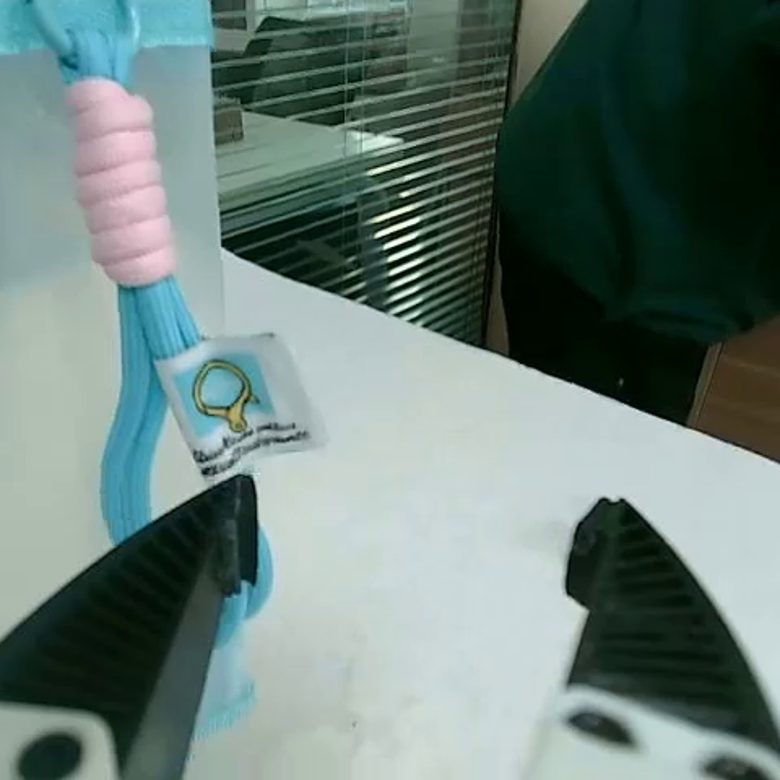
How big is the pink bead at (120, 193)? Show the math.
Actual span ≈ 3.4 cm
Endpoints: (102, 80), (136, 285)
Span in the image = √((136 − 102)² + (285 − 80)²) = 208 px
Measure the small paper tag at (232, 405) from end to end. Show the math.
Actual span ≈ 2.5 cm
Endpoints: (181, 428), (297, 378)
Span in the image = √((297 − 181)² + (428 − 378)²) = 126 px
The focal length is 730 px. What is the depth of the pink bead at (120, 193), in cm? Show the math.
Distance from the camera = focal length × actual span ÷ span in the image = 730 × 3.4 ÷ 208 = 11.9 cm
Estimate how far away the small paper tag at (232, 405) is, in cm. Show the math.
Distance from the camera = focal length × actual span ÷ span in the image = 730 × 2.5 ÷ 126 = 14.5 cm
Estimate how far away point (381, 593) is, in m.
0.334
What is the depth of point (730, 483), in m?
0.397
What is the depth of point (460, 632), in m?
0.315
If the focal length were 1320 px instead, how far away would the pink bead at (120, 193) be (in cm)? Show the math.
Distance from the camera = focal length × actual span ÷ span in the image = 1320 × 3.4 ÷ 208 = 21.6 cm
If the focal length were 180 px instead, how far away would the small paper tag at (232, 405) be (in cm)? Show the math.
Distance from the camera = focal length × actual span ÷ span in the image = 180 × 2.5 ÷ 126 = 3.6 cm
